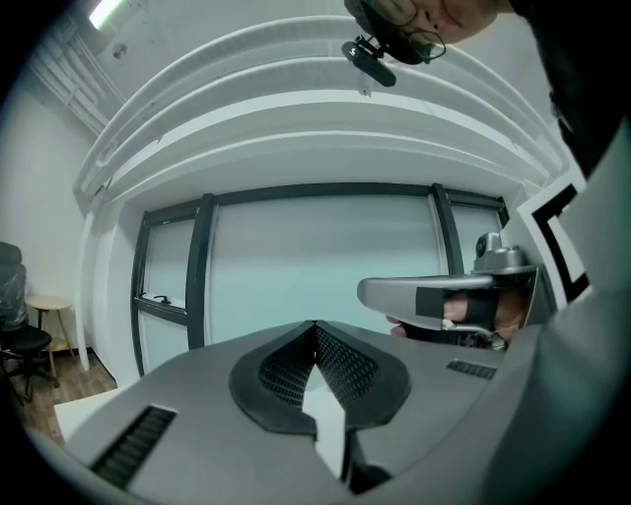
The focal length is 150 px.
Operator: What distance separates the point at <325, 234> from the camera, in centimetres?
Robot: 91.0
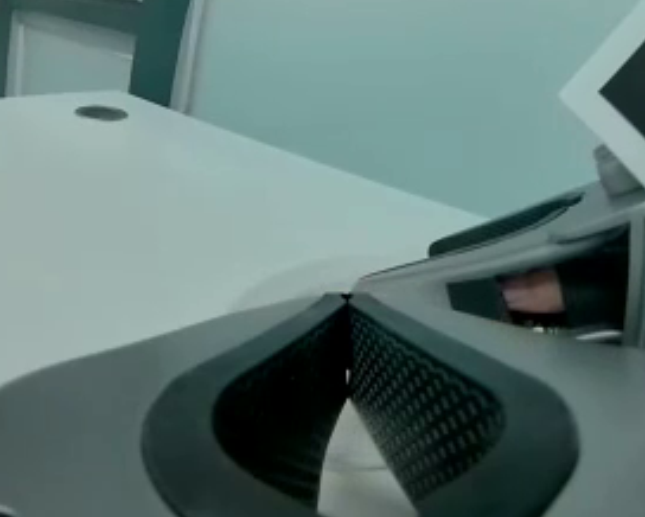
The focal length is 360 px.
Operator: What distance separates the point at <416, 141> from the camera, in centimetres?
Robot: 71.2
